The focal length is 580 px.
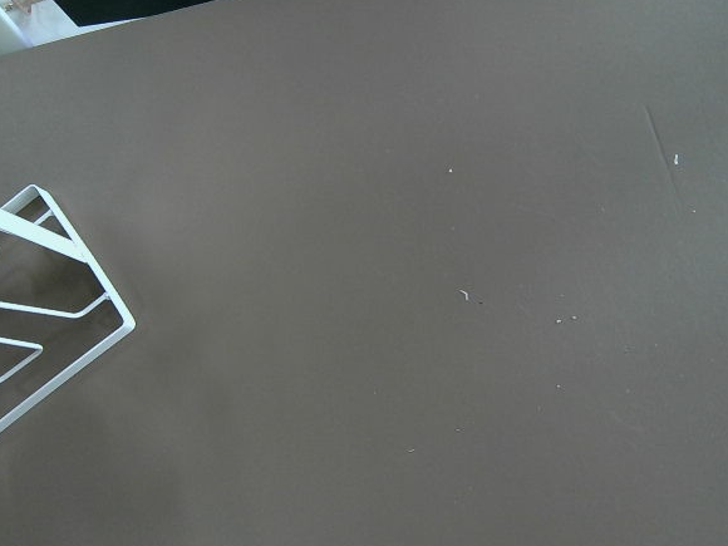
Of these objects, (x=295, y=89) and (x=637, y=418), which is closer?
(x=637, y=418)

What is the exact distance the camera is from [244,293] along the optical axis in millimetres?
401

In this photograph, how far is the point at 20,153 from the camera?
44.2 centimetres

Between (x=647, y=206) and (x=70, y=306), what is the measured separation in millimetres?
400

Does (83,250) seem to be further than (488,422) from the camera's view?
Yes

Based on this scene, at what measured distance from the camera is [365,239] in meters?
0.401

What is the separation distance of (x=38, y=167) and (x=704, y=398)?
0.487m

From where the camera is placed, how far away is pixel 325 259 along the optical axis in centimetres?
40.1

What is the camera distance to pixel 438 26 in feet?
1.407

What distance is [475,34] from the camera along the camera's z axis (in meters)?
0.425

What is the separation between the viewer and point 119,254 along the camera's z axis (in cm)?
41.6

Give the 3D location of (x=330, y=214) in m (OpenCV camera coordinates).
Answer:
(-0.023, -0.041, 0.407)

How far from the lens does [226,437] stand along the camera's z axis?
1.252ft

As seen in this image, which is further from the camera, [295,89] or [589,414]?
[295,89]

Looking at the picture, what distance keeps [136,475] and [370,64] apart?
1.078 feet

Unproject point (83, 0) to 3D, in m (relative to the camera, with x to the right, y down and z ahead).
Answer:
(-0.244, -0.237, 0.504)

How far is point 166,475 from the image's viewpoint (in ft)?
1.248

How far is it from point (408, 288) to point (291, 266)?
8.2 centimetres

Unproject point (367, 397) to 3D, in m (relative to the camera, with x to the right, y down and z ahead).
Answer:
(0.002, 0.081, 0.378)

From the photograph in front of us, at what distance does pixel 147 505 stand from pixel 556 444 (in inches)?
10.41

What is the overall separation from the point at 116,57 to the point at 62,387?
0.253 metres
